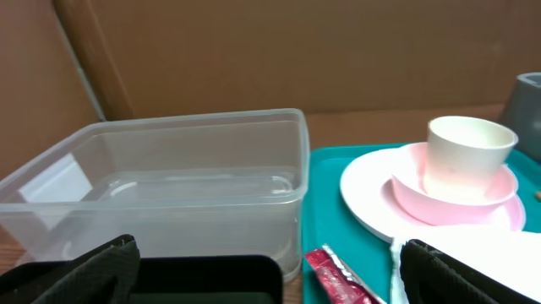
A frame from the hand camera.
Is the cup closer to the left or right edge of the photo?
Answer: right
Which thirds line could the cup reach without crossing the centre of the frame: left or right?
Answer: right
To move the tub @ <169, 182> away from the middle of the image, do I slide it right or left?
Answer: left
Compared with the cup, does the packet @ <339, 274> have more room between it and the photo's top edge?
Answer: yes
